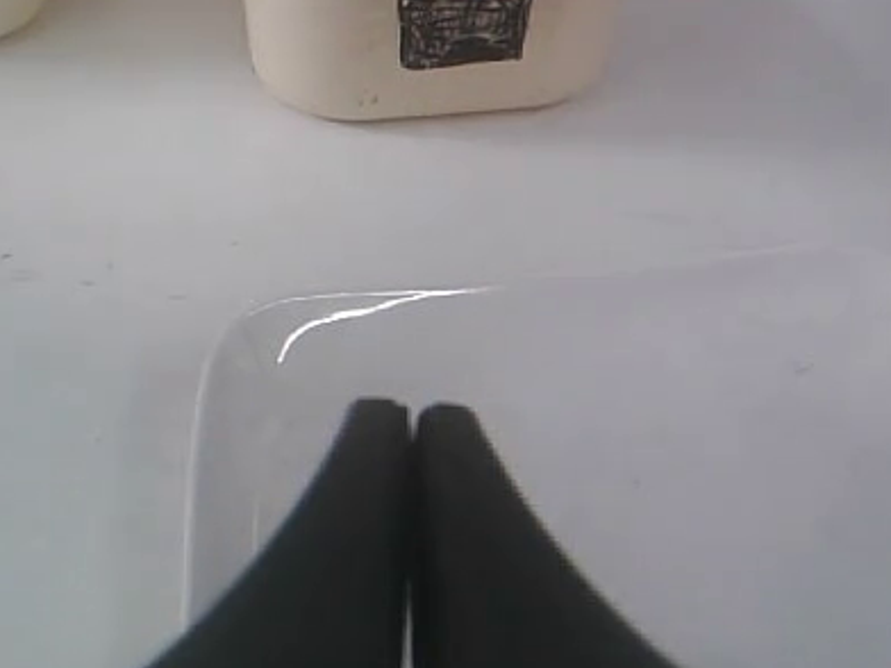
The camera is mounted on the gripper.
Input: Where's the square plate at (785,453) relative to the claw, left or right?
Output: right
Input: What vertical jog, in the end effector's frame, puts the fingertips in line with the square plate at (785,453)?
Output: 12.1 centimeters down
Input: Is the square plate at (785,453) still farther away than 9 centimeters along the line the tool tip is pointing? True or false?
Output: true
